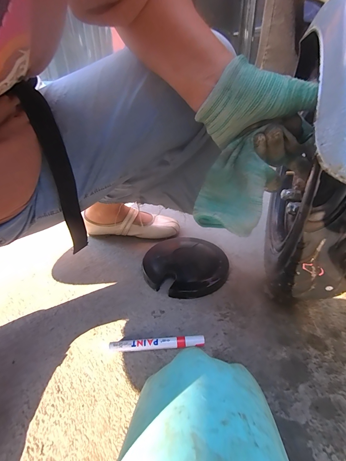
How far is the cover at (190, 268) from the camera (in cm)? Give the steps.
Edge pixels: (142, 267), (229, 267)
True span across the line of sight ≈ 18.6 cm
Apparent span = 229 − 142 = 87 px
Focal length ≈ 240 px
Distance from the camera = focal length × true span / apparent span = 240 × 18.6 / 87 = 51.3 cm
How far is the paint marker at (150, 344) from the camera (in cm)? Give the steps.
Edge pixels: (109, 346), (204, 341)
True span across the line of sight ≈ 14.5 cm
Apparent span = √((204 − 109)² + (346 − 341)²) = 95 px
Distance from the camera = focal length × true span / apparent span = 240 × 14.5 / 95 = 36.6 cm
